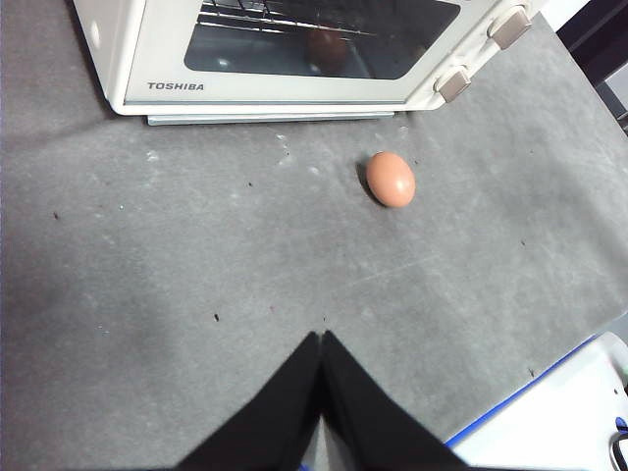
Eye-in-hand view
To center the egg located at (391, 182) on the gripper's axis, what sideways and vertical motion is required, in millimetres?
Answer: You'd move 67 millimeters right and 33 millimeters down.
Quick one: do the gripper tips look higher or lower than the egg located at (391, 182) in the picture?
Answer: The gripper tips are lower in the picture.
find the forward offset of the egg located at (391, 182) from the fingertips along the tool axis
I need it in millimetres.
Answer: The egg located at (391, 182) is 324 millimeters ahead.
